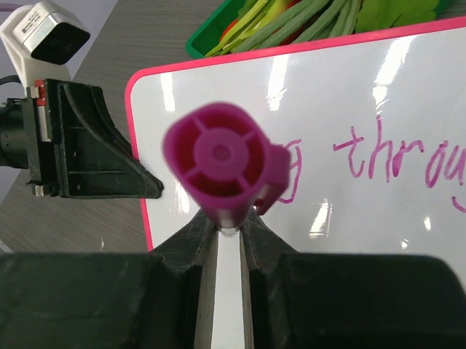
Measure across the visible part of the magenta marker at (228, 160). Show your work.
Actual size ≈ 2.0 cm
Opposite edges: (189, 193), (263, 132)
Size in the image = √((263 − 189)² + (193 − 132)²) = 96 px
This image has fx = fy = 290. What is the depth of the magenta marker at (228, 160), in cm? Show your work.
Distance from the camera = focal length × actual size / size in the image = 290 × 2.0 / 96 = 6.0 cm
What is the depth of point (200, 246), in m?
0.09
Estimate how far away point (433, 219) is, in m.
0.18
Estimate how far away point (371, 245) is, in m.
0.20
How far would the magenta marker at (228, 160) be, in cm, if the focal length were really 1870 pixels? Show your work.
Distance from the camera = focal length × actual size / size in the image = 1870 × 2.0 / 96 = 39.0 cm
